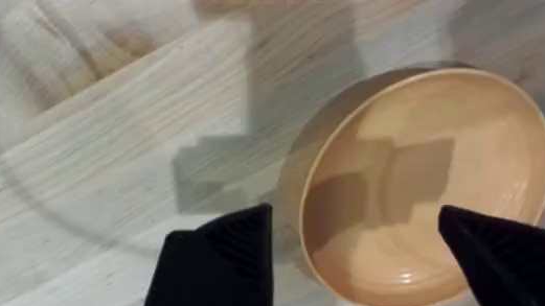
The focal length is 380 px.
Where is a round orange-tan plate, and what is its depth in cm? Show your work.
Pixel: (443, 142)
Opposite edges: (325, 284), (522, 91)
Size in pixels = sqrt((522 - 325)**2 + (284 - 91)**2) = 276 px
Physical size ~ 17.6 cm
Depth = focal length * physical size / size in pixels = 380 * 17.6 / 276 = 24.2 cm
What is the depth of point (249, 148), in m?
0.242
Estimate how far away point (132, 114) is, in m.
0.223
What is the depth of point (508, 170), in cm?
27.4
